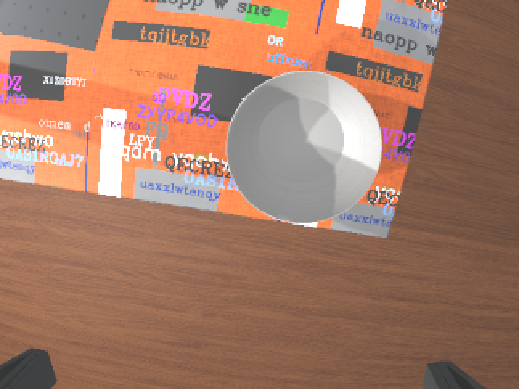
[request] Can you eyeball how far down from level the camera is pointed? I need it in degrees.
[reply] 72°
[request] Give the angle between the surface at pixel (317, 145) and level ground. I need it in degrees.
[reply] 0°
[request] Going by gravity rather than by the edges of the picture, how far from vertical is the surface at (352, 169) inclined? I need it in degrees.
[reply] 40°
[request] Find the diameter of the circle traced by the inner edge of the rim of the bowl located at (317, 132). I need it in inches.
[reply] 5 in
